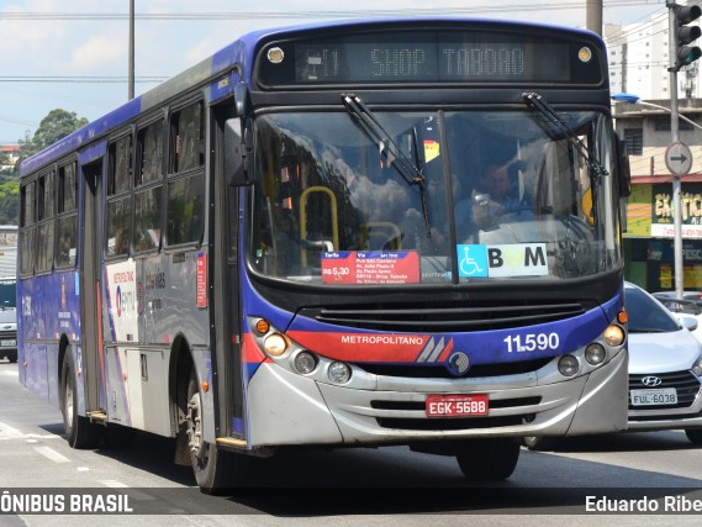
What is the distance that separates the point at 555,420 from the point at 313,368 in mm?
1539

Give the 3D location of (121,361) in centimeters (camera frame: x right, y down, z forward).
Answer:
(-196, 83, 1391)

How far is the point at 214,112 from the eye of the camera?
10986 millimetres

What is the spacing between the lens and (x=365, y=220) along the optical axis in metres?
9.88

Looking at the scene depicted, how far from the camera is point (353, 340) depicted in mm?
9711

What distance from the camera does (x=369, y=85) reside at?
398 inches

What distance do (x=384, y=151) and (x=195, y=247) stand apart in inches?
73.5

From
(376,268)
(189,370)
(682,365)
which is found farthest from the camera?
(682,365)

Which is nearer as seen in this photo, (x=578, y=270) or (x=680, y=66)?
(x=578, y=270)

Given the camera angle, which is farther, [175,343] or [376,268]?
[175,343]

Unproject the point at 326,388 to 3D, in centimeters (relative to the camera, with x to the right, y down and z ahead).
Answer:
(-15, 74, 973)

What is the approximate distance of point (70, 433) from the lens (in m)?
16.5

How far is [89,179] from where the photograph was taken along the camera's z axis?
51.5 feet

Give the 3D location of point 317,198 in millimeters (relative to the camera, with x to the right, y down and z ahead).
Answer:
(-202, -396, 9890)

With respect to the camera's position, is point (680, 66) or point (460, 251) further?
point (680, 66)

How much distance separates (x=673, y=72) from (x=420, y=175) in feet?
56.5

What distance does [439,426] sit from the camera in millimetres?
9886

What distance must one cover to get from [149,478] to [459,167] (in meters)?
4.56

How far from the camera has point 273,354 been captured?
386 inches

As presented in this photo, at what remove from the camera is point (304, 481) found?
12310mm

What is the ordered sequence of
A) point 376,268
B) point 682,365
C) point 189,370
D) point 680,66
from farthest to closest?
point 680,66 → point 682,365 → point 189,370 → point 376,268

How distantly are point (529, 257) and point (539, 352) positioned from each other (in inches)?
23.2

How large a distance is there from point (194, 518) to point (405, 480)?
8.60 feet
